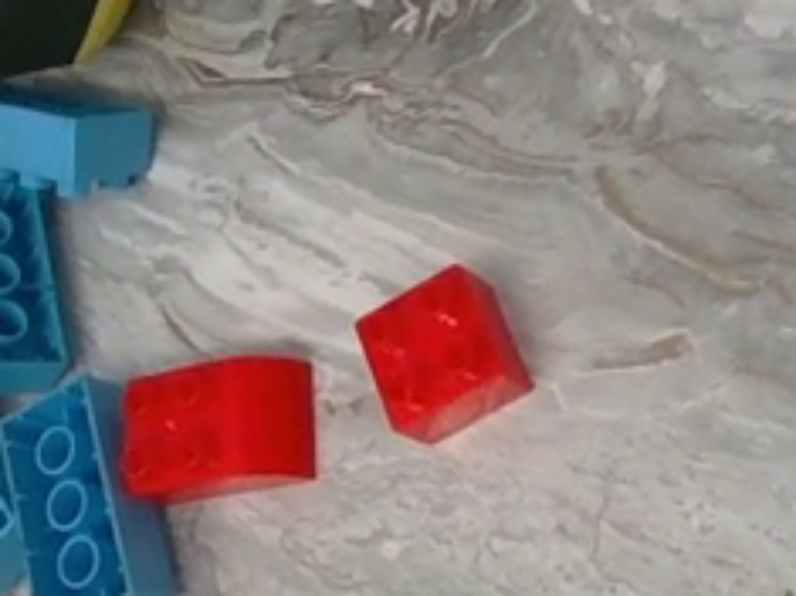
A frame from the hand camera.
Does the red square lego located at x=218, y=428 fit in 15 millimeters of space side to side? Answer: no
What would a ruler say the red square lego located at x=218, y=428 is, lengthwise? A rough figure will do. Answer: I'd guess 51 millimeters.
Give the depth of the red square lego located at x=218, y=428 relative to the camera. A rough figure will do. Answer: Maybe 338 millimeters.
